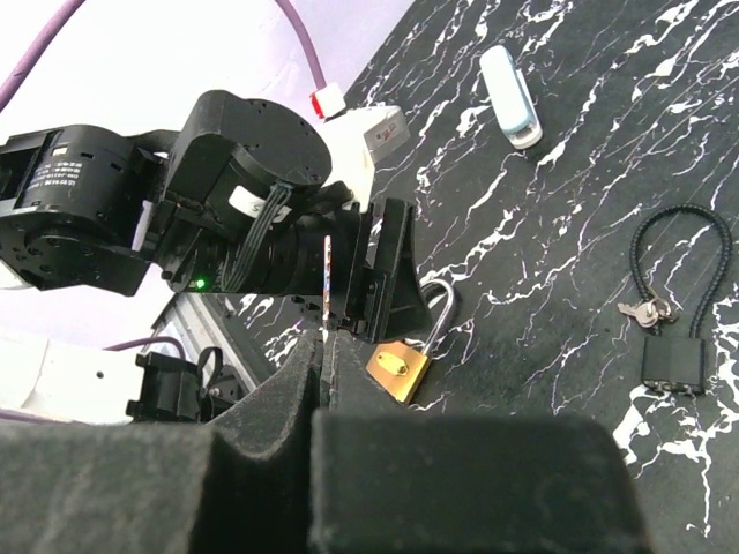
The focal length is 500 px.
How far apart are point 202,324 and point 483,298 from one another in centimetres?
43.9

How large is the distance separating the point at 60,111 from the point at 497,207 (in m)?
0.533

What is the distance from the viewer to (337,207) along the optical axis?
0.318 m

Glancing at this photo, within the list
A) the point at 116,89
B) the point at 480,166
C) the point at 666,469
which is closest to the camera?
the point at 666,469

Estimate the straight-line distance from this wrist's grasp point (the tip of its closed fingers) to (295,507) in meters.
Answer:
0.084

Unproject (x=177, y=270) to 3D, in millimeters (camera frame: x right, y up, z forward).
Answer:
(-105, 3, 269)

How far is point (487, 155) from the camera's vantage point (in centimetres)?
51.5

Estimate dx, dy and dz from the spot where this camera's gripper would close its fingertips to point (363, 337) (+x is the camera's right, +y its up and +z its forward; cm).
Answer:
(0.8, -2.2, 19.3)

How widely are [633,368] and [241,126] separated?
0.968 feet

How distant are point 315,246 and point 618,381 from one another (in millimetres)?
226

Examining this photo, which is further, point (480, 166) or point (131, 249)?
point (480, 166)

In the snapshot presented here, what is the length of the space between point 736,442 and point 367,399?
0.305 meters

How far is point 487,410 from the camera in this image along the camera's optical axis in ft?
1.293

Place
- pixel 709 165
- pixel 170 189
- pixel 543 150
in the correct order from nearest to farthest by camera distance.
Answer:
pixel 170 189
pixel 709 165
pixel 543 150

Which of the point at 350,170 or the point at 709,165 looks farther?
the point at 709,165

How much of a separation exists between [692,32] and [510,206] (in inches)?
8.05

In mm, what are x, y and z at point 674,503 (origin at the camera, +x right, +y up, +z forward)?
(180, -134, 297)

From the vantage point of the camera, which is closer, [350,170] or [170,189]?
[170,189]

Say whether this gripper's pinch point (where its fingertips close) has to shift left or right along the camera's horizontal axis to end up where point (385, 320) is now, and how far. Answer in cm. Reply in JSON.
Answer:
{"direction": "right", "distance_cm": 2.3}

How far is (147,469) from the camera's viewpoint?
3.1 cm

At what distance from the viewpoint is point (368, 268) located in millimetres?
336

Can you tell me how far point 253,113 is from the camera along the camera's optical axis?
235mm

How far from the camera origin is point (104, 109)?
0.626 meters

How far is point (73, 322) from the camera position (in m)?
0.713

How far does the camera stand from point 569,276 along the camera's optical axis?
402 millimetres

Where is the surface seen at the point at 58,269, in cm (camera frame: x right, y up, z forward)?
(-16.1, 0.4, 25.1)

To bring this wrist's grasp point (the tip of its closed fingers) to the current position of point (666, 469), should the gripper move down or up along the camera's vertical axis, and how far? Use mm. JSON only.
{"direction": "down", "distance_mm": 98}
